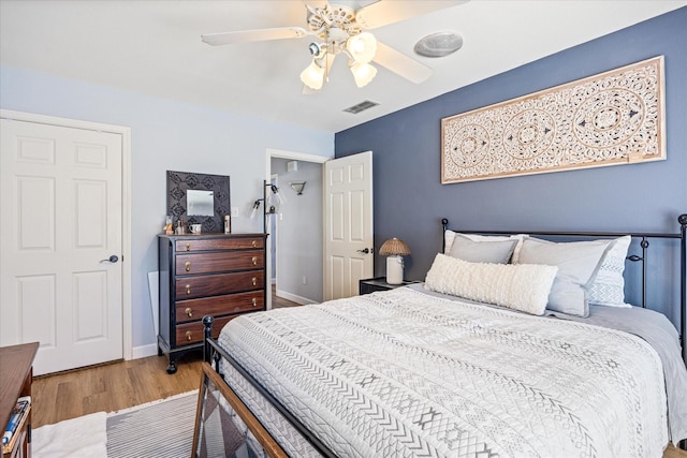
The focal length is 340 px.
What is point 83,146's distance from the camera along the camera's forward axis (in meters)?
2.99

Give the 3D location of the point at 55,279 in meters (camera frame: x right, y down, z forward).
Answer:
(-2.42, 0.42, 2.89)

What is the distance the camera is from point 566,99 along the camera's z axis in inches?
95.7

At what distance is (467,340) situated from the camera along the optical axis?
1.46 meters

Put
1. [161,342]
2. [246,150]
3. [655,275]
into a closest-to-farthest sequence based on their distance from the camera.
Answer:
[655,275]
[161,342]
[246,150]

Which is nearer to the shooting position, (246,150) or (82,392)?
(82,392)

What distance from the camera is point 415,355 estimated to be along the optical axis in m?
1.27

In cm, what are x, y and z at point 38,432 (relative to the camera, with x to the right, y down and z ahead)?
(-179, 119, 201)

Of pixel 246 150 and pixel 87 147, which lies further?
pixel 246 150

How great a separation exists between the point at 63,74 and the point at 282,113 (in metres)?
1.89

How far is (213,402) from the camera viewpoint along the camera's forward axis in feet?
5.07

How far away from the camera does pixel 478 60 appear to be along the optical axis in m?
2.58

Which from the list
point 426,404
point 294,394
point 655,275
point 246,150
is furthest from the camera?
point 246,150

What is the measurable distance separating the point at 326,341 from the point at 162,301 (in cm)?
242

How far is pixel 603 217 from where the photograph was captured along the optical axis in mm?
2283

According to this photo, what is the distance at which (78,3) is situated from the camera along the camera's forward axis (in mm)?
1916

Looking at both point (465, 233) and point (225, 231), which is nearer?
point (465, 233)

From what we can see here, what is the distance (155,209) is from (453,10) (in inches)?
118

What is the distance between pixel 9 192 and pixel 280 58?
93.8 inches

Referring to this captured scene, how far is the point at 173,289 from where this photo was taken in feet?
9.58

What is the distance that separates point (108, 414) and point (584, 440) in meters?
2.63

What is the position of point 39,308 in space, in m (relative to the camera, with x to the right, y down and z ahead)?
(-2.50, 0.65, 2.82)

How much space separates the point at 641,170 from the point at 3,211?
455 centimetres
